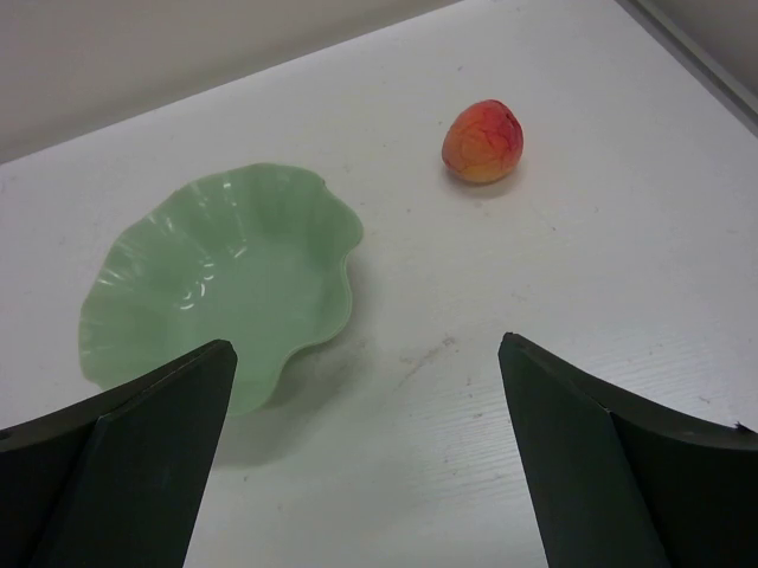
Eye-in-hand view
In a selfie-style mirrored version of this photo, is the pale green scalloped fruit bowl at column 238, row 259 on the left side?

no

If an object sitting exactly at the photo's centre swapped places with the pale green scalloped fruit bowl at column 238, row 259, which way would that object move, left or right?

left

